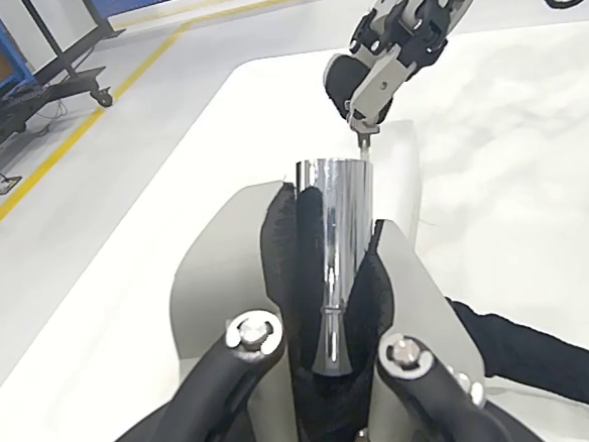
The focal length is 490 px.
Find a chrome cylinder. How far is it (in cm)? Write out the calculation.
Position in the image: (333, 189)
Opposite edges: (334, 158), (334, 375)
Span in pixels = 375 - 158 = 217 px
True span: about 5.4 cm
Distance = focal length * true span / span in pixels = 490 * 5.4 / 217 = 12.2 cm
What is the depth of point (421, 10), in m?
0.328
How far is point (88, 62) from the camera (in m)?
3.131
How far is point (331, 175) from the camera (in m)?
0.127
